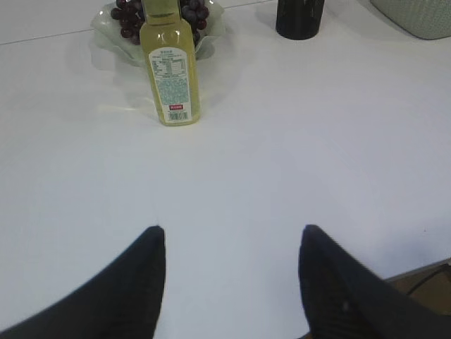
### Quick one: in the hand's frame, is the bottle at (165, 34) up or down from the tool line, and how far?
a. up: 2.4 inches
b. down: 2.4 inches
a

### Is the gripper to the left of the bottle at (165, 34) in the image?
a. No
b. Yes
a

### How far should I advance the hand so its fingertips are level with the bottle at (165, 34)?
a. 12.3 inches
b. 48.3 inches
c. 6.2 inches
d. 24.4 inches
a

